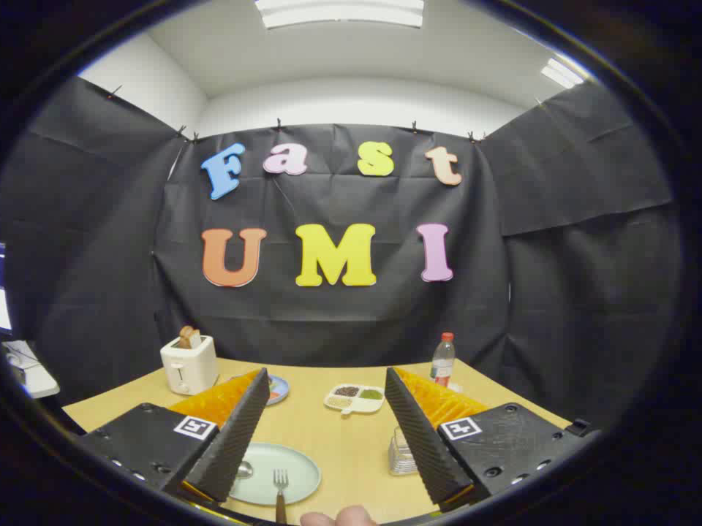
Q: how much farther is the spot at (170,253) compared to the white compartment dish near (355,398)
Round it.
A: 39 cm
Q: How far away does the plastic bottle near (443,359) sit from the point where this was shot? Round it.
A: 55 cm
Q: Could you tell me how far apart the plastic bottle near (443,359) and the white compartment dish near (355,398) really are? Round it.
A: 27 cm
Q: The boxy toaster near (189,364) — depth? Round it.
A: 45 cm
